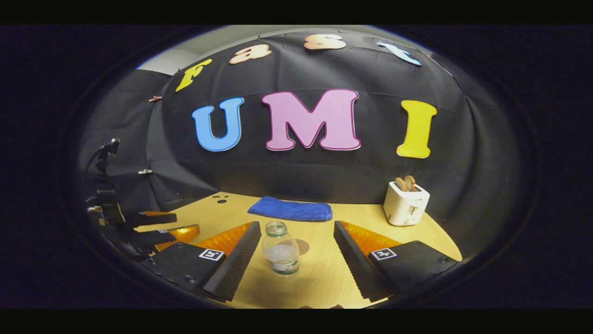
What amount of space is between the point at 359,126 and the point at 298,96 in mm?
308

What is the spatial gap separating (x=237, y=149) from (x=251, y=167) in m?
0.13

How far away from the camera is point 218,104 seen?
655mm

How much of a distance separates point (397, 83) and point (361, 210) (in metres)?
0.72

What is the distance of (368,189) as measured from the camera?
0.68 m

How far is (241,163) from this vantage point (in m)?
0.78

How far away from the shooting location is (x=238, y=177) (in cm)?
81.2

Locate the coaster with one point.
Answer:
(303, 246)

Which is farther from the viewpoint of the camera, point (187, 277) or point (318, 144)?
point (318, 144)

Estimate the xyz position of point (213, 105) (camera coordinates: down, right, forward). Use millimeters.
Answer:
(-474, -440, 662)

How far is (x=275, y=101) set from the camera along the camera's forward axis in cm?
61.3

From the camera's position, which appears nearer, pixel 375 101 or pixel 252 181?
pixel 375 101

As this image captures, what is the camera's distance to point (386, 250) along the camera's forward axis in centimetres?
7.5

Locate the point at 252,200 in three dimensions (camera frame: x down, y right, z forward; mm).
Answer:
(115, -225, 819)

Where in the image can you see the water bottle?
[280, 248]

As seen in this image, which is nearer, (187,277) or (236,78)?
(187,277)

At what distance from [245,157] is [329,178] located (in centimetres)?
44.2

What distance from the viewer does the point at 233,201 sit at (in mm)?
807

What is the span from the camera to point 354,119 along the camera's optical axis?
0.57 meters
